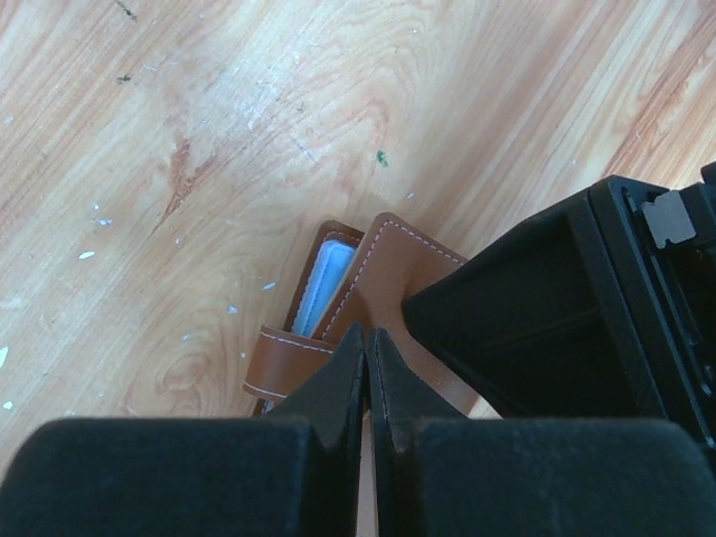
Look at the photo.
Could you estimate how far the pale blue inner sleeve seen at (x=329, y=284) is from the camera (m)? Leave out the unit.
0.162
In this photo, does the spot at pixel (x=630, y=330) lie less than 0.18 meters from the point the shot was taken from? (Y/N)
Y
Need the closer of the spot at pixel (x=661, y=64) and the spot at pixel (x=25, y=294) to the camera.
spot at pixel (x=25, y=294)
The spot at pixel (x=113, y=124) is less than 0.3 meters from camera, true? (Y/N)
Y
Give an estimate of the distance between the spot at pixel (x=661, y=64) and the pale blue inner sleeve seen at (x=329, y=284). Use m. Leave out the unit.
0.184
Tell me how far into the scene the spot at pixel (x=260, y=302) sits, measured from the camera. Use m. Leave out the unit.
0.163
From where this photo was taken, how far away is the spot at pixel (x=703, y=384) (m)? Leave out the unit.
0.087
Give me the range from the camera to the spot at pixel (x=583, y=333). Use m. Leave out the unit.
0.108
